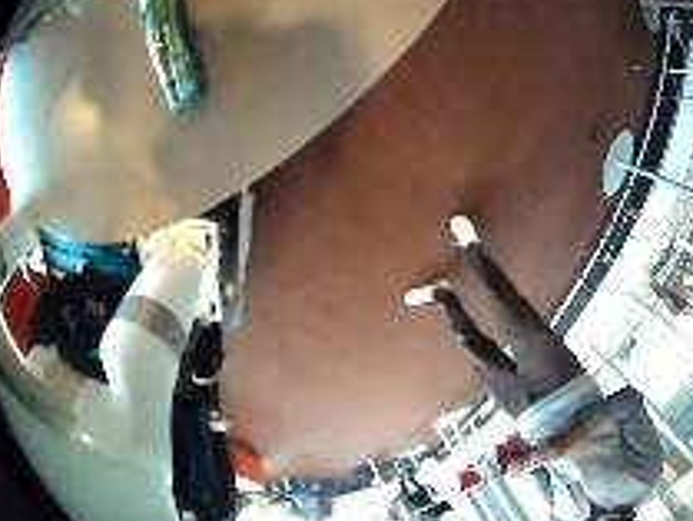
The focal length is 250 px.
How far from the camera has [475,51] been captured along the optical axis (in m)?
0.774

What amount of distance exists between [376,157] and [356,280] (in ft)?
2.140

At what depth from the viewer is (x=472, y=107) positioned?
0.932 m

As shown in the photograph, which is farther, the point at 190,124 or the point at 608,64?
the point at 608,64

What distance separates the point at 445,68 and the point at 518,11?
1.930 ft

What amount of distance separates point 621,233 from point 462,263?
2.273 m

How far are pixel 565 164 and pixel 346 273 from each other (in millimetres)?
1664

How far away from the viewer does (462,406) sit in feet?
9.902

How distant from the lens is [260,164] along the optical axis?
24.6 centimetres

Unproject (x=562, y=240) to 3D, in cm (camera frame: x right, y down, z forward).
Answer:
(184.9, -11.3, 163.7)

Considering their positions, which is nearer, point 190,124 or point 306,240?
point 190,124

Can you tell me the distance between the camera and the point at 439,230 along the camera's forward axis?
128.4cm

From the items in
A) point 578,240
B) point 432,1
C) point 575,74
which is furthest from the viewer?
point 578,240

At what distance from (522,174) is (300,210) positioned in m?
1.290

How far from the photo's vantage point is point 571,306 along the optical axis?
223.2 centimetres

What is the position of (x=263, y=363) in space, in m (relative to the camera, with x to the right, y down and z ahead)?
(-0.555, 0.668, 1.603)

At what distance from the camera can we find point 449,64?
807mm

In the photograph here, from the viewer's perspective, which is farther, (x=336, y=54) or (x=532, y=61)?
(x=532, y=61)

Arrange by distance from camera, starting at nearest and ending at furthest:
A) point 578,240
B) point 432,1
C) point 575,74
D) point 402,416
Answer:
point 432,1
point 575,74
point 578,240
point 402,416

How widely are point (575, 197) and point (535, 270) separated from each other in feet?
2.374

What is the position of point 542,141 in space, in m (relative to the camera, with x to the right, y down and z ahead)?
(1.160, -0.707, 1.079)

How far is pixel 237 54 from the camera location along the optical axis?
18.1 cm

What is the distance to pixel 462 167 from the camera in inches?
43.43
